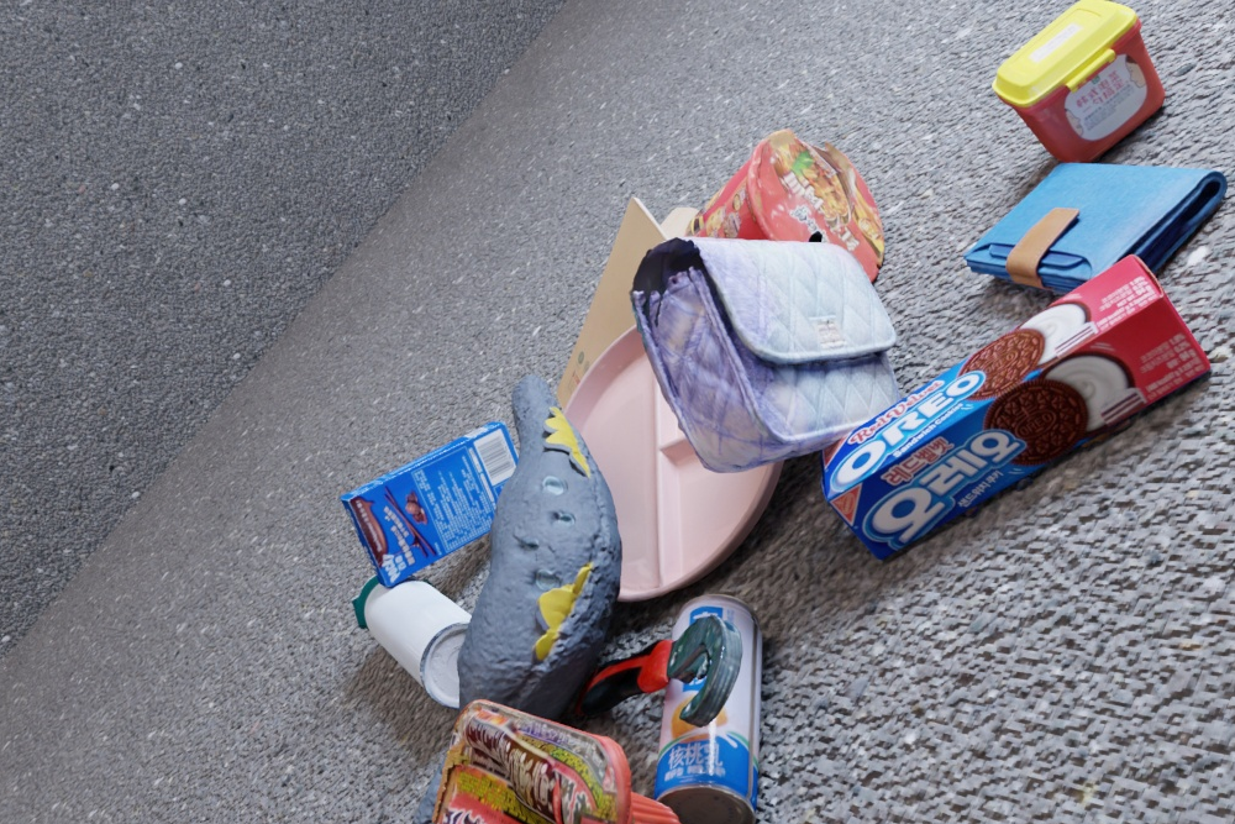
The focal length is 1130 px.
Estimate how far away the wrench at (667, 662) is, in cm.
64.1
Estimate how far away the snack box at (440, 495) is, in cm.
98.7
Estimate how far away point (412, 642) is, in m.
0.902
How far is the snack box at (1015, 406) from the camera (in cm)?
62.3
